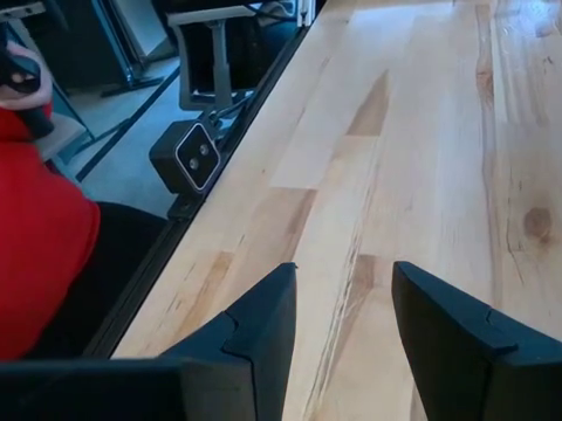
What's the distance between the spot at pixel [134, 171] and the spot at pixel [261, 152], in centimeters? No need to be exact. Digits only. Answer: 163
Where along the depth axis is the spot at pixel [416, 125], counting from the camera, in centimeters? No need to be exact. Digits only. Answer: 32
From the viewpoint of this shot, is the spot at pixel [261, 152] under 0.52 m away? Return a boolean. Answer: True
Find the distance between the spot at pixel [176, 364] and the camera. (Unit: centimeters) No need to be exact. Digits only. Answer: 4
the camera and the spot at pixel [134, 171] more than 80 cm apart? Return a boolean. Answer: True
